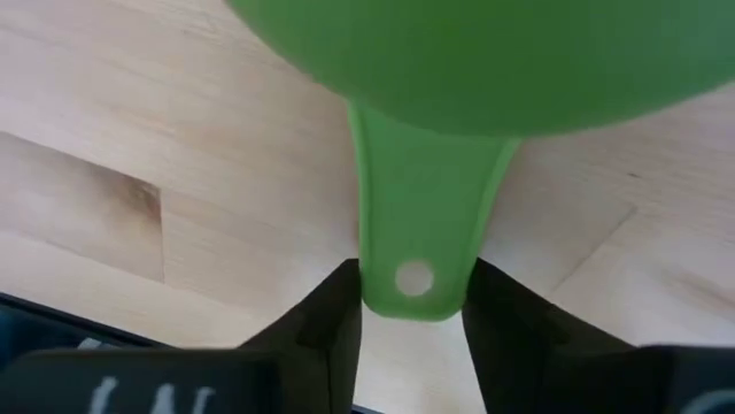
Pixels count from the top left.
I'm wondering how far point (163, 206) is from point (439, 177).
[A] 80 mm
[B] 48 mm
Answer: A
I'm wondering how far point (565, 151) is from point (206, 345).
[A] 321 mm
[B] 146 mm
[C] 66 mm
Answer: B
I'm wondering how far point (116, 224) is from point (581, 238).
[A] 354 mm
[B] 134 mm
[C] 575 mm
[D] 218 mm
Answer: B
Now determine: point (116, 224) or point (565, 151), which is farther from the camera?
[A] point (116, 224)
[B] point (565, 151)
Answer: A
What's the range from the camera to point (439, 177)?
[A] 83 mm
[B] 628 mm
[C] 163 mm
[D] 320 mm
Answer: A
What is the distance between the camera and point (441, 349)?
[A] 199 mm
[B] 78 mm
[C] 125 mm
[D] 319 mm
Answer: C
